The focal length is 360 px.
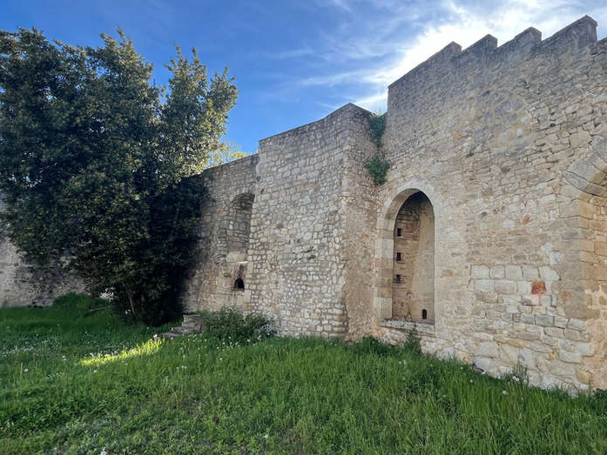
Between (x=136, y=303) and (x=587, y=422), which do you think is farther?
(x=136, y=303)

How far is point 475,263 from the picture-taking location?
564 centimetres

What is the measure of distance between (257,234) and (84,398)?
18.2ft

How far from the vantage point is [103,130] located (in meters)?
10.1

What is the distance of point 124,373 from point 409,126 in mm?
6813

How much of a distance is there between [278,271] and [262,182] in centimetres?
259

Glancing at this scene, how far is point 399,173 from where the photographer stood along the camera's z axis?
7672mm

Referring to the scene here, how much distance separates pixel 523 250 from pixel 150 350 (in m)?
6.88

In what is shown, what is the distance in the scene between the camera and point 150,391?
496 cm

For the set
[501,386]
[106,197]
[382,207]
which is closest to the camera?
[501,386]

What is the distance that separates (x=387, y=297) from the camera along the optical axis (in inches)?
305

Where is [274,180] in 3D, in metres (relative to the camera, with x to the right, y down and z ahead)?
(-0.65, -1.29, 9.70)

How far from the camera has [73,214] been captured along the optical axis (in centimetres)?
979

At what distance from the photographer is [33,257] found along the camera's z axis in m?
10.5

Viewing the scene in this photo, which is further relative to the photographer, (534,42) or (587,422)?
(534,42)

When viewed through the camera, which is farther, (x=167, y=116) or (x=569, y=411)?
(x=167, y=116)

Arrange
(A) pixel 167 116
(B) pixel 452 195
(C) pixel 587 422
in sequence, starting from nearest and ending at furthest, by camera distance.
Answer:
(C) pixel 587 422
(B) pixel 452 195
(A) pixel 167 116

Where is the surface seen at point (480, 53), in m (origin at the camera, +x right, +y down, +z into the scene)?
(3.32, -3.25, 6.06)

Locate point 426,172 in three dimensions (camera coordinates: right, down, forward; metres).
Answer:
(2.57, -1.13, 6.93)

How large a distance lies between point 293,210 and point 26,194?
22.6ft

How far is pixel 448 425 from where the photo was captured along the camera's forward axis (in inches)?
132

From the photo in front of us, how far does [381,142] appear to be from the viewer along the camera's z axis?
8364mm

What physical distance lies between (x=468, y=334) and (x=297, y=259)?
4.25m
